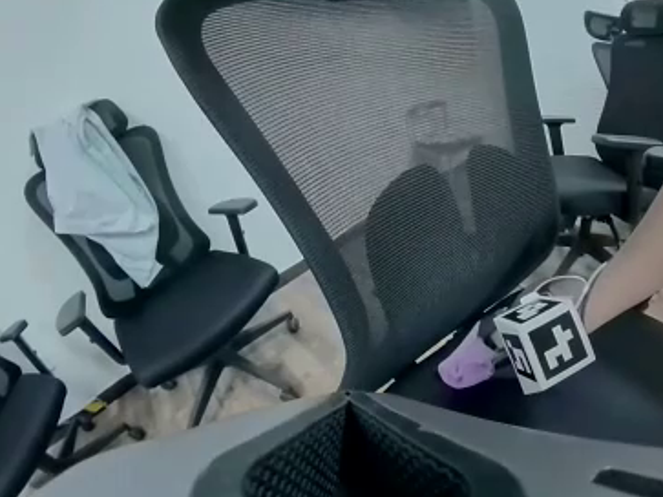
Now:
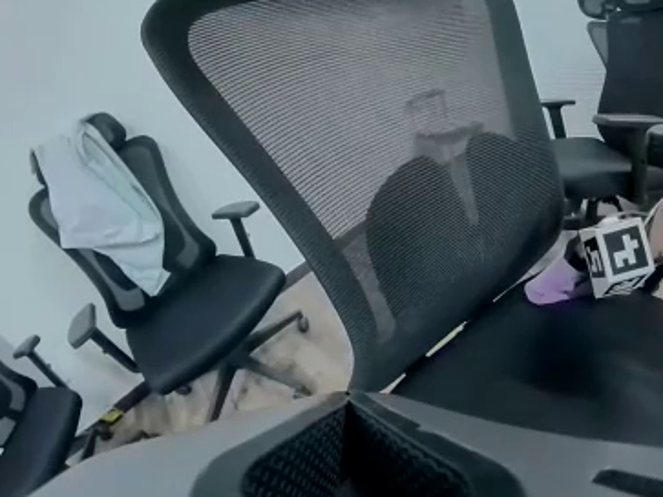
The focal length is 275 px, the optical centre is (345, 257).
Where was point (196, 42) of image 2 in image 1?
[209, 35]
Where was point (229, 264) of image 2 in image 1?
[222, 260]
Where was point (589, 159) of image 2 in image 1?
[585, 177]
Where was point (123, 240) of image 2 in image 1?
[117, 229]
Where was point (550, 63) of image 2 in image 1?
[553, 80]
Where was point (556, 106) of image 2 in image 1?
[556, 124]
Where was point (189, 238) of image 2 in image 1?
[183, 231]
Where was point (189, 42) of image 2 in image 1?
[202, 35]
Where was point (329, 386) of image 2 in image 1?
[318, 388]
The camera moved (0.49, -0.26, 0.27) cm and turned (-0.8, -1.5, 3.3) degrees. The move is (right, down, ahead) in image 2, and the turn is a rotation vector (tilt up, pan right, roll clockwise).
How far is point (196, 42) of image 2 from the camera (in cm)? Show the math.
Match in image 1: (209, 35)
Lens distortion: too large to triangulate
Depth by eye ≈ 20.2 cm
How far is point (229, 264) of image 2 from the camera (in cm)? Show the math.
Match in image 1: (222, 260)
Lens distortion: small
Corrected for the turn = (222, 260) rotated by (0.8, 1.5, -3.3) degrees = (231, 263)
Disparity in x = 231 − 229 = 2 px, too small to triangulate
Depth by eye ≈ 96.1 cm
